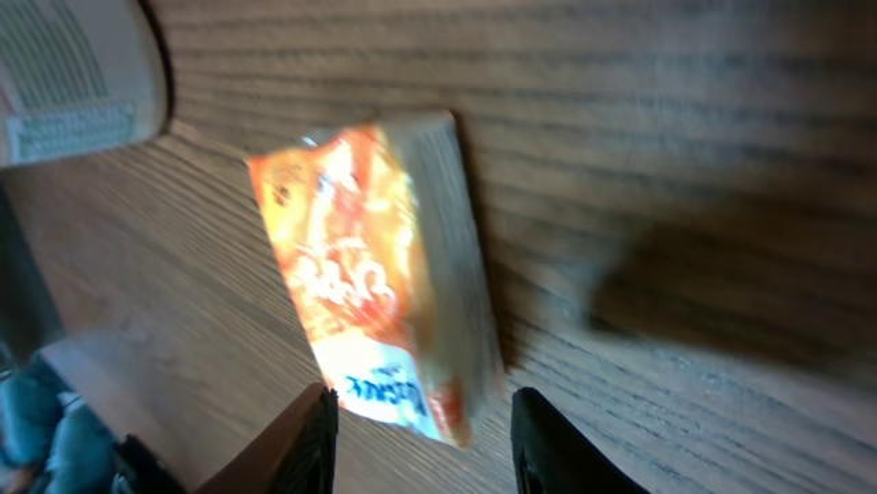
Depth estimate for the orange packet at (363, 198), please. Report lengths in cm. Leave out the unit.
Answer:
9.1
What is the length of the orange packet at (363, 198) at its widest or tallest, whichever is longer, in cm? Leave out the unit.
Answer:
7.1
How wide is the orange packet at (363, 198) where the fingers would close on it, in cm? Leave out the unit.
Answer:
4.9
